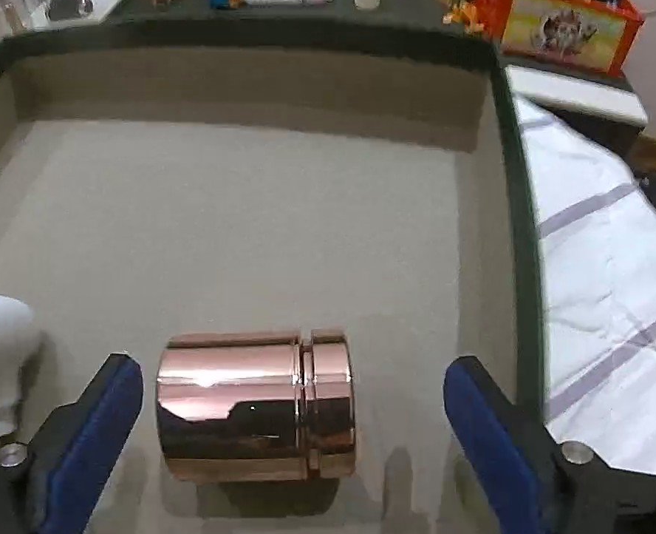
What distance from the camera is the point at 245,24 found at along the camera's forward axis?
189 millimetres

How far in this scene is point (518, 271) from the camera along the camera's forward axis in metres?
0.132

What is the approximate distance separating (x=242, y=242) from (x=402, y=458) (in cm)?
10.6

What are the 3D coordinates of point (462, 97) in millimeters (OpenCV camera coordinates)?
(65, -79, 199)

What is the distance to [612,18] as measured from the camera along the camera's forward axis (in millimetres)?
652

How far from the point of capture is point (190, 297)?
175 millimetres

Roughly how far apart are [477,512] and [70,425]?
12.9 centimetres

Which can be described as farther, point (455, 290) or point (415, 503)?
point (455, 290)

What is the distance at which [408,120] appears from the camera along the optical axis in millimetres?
213

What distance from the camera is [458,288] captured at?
0.178m

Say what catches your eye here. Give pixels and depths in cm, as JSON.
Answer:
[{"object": "white striped bedsheet", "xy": [617, 299], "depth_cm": 17.2}, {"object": "rose-gold metal canister", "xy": [254, 413], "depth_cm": 10.8}]

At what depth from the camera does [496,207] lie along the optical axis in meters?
0.164

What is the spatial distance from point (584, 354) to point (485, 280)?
0.054 meters

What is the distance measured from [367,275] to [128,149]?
140mm

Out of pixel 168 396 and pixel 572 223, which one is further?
pixel 572 223

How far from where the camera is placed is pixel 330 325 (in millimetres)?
170

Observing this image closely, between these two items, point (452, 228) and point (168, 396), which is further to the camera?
point (452, 228)

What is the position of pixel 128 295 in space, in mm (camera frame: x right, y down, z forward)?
(-82, 12, 174)
